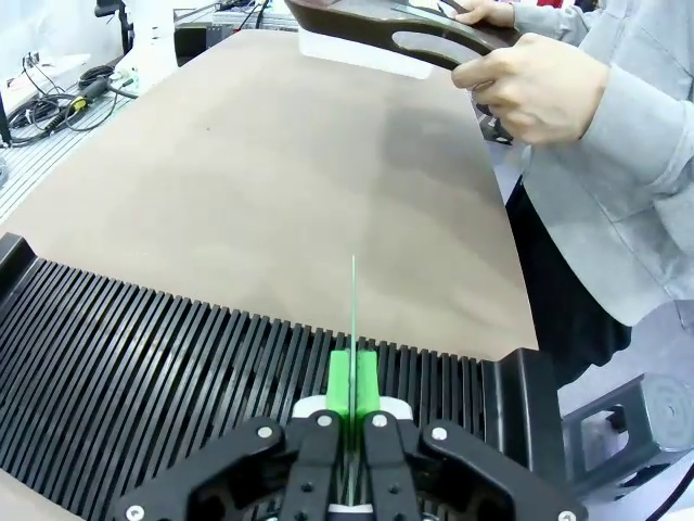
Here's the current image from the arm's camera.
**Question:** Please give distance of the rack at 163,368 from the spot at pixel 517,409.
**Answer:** 240 mm

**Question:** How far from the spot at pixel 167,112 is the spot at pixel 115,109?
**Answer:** 448 mm

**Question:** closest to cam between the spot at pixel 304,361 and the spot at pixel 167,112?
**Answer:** The spot at pixel 304,361

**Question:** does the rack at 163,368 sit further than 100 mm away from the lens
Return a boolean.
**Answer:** True

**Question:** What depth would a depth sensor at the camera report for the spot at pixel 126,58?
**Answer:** 811 mm

